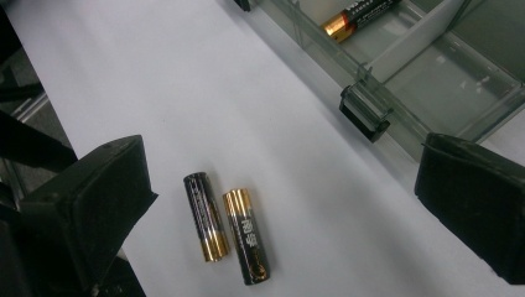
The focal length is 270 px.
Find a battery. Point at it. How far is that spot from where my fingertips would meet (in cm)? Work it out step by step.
Where the fingertips would meet: at (283, 164), depth ≈ 11.2 cm
Battery: at (250, 253), depth ≈ 13.9 cm
Ahead = object depth - fingertip depth = 13.9 - 11.2 = 2.7 cm
Right of the fingertips ≈ -1.5 cm
Down from the fingertips ≈ 4.8 cm
Total distance = √(ahead² + right² + down²) = √(2.7² + (-1.5)² + 4.8²) = 5.7 cm
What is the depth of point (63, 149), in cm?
46.6
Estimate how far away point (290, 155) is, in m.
0.156
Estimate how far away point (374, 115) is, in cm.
11.9
